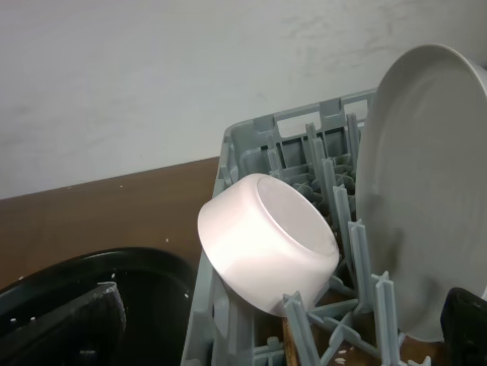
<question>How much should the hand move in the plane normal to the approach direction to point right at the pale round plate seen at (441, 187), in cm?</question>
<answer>right 10.7 cm, down 2.2 cm</answer>
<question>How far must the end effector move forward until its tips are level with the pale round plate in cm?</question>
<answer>12.4 cm</answer>
